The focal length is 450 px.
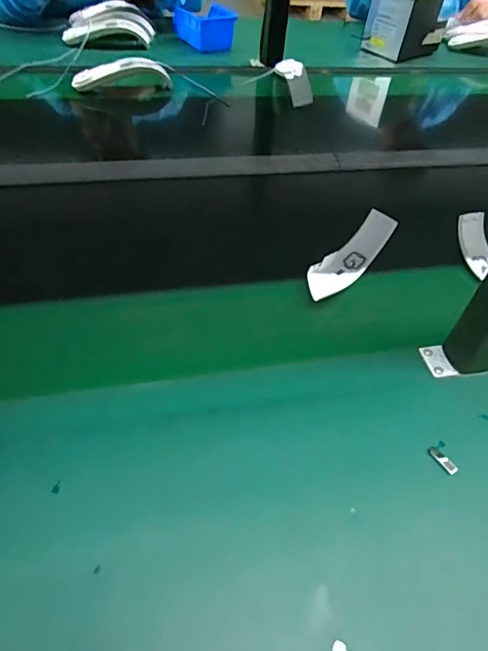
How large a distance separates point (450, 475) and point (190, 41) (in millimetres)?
1178

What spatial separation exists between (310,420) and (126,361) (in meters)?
0.235

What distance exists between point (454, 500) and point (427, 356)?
16.1cm

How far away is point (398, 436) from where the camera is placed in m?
0.430

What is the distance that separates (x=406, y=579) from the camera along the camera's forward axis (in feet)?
1.171

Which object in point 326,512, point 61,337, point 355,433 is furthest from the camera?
point 61,337

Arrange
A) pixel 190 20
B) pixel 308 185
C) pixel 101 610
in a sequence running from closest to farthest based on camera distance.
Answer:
pixel 101 610, pixel 308 185, pixel 190 20

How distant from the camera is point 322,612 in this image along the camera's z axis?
336 millimetres

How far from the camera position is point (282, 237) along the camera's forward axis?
3.468ft

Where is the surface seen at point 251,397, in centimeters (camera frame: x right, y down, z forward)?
(0.7, 7.1, 44.2)

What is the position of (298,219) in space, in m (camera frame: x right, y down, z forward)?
(0.125, -0.245, 1.038)

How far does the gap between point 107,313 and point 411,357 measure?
1.150 feet

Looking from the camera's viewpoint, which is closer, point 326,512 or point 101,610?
point 101,610

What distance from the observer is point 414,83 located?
1290 mm

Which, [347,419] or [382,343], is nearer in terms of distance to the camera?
[347,419]

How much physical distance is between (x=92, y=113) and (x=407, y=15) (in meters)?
0.825

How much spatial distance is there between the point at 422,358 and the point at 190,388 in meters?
0.259

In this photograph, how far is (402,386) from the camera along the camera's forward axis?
0.468 m

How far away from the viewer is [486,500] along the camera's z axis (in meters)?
0.401

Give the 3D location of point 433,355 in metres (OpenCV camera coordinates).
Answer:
(0.212, 0.034, 0.502)

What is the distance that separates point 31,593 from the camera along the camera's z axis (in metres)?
0.334

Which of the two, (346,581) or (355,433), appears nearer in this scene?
(346,581)

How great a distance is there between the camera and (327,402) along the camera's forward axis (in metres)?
0.441
